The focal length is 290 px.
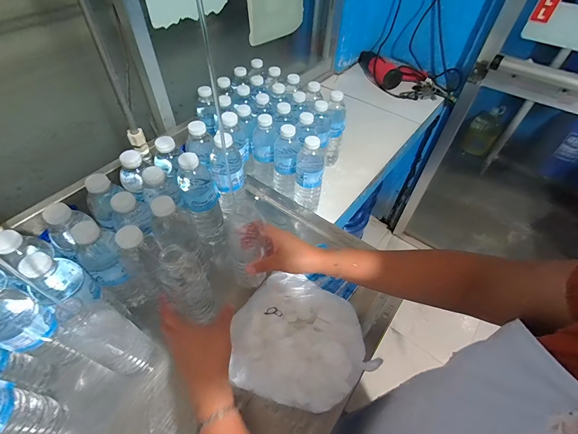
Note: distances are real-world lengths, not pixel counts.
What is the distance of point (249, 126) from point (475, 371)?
0.594 m

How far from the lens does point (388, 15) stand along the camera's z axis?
1.095 meters

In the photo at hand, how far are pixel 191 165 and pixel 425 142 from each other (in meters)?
1.175

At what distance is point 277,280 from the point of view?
512mm

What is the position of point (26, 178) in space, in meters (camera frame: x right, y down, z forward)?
(-0.518, -0.076, 0.581)

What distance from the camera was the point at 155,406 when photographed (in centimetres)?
44.2

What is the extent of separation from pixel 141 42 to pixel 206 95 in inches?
6.42

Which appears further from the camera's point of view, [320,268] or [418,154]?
[418,154]

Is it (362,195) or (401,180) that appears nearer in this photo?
(362,195)

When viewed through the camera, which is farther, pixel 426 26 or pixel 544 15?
pixel 426 26

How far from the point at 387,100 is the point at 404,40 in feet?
0.930

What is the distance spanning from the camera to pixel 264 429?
1.430 ft

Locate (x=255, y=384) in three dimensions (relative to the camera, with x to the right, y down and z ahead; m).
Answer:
(-0.048, 0.240, 0.422)

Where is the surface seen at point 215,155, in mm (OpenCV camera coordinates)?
(-133, -112, 535)

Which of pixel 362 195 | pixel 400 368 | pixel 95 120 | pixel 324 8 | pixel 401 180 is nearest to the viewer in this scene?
pixel 95 120

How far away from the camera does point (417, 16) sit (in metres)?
1.069

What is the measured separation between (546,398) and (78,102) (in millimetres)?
796

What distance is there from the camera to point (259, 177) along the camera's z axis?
73.6 cm

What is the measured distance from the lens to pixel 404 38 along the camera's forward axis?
1127 millimetres

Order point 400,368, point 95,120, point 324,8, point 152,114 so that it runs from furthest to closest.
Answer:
point 400,368 → point 324,8 → point 152,114 → point 95,120

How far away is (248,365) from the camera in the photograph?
0.421 meters

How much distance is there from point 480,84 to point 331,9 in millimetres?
581

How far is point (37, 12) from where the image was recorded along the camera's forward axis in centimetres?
63.8
